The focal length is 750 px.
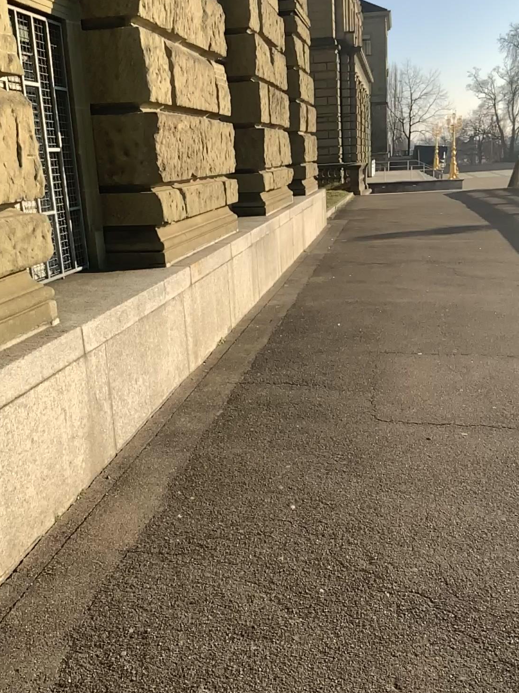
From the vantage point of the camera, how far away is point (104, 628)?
7.90 feet

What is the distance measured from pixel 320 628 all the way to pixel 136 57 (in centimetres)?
384

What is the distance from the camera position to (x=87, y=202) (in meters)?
4.92

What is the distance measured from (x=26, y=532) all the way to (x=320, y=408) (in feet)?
6.33

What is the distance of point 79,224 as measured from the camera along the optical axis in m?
4.90

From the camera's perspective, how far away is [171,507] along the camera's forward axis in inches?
126

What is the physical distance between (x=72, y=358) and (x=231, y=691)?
1587 mm

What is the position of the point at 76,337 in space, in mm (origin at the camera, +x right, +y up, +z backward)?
(-780, 38, -3223)

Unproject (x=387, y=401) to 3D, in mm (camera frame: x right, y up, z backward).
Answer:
(751, -321, -4389)

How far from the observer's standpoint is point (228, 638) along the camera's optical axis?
2.35 metres

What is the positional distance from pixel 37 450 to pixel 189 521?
67cm

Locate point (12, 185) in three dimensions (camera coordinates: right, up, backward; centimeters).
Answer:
(-98, 64, -301)

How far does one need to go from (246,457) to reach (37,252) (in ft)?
4.51

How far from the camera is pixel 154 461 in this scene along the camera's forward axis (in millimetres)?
3677

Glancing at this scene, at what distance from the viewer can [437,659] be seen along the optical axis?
2.22 meters

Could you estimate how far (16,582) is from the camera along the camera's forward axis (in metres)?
2.66

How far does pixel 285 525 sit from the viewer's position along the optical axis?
303 centimetres

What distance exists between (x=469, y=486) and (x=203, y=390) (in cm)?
185
